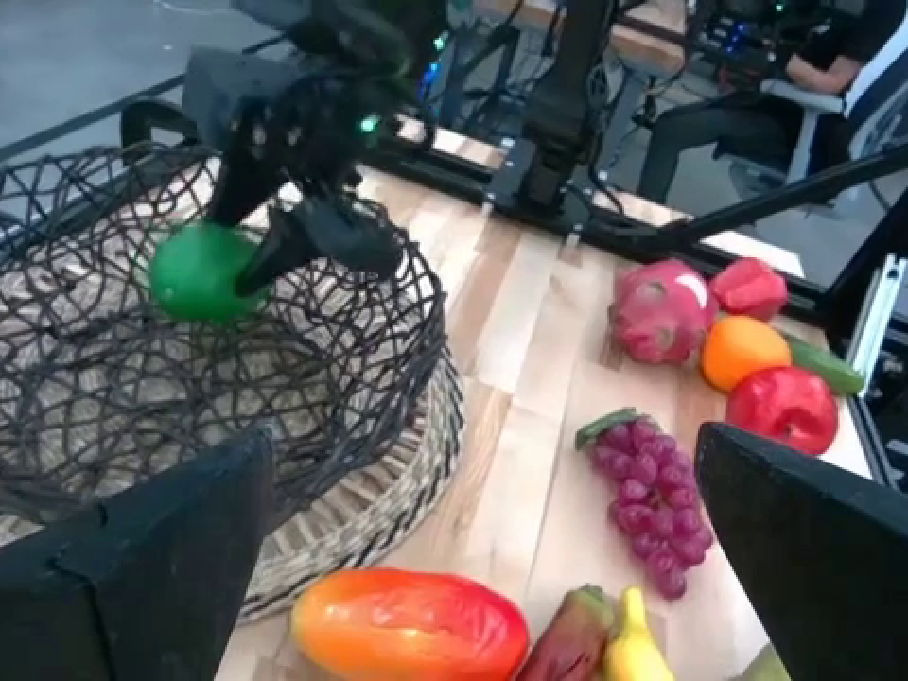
I need the width of the fruit. No need to be exact.
57 millimetres.
What's the distance to the fruit from the camera position? No need to be exact.
375 millimetres.
